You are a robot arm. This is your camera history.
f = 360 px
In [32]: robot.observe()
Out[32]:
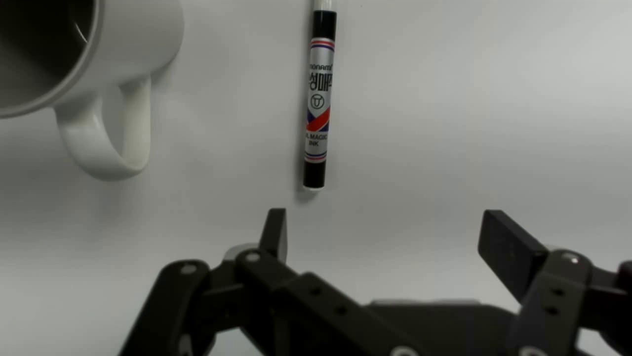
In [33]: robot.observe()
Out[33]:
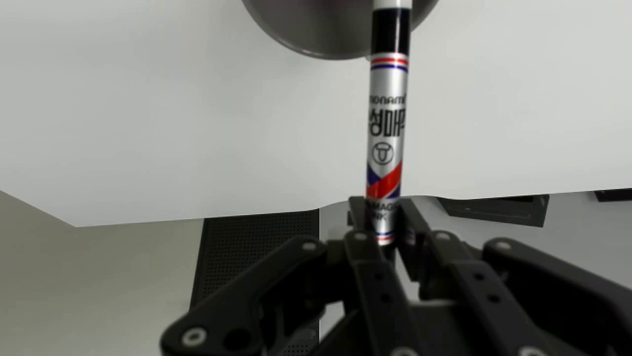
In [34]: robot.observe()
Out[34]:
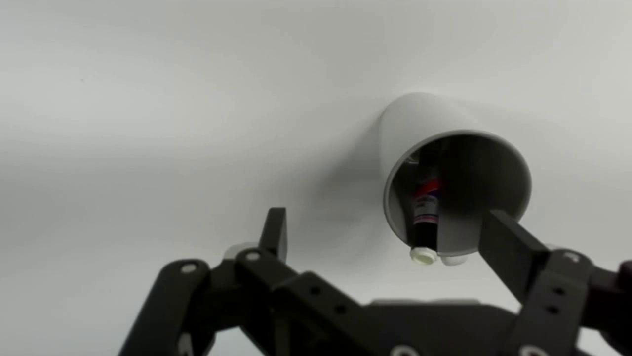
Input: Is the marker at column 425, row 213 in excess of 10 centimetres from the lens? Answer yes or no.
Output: yes
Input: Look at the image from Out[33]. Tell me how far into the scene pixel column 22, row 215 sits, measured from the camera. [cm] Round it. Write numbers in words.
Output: one hundred twelve centimetres
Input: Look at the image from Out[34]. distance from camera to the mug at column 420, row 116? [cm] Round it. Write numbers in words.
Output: twenty-five centimetres
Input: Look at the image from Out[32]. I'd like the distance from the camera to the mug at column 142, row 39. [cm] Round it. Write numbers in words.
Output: sixteen centimetres
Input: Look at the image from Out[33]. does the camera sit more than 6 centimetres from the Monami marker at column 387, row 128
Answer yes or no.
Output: yes
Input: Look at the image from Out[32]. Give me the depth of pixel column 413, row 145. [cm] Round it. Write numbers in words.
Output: twenty-seven centimetres
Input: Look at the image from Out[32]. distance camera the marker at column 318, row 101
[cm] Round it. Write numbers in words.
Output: twenty-four centimetres
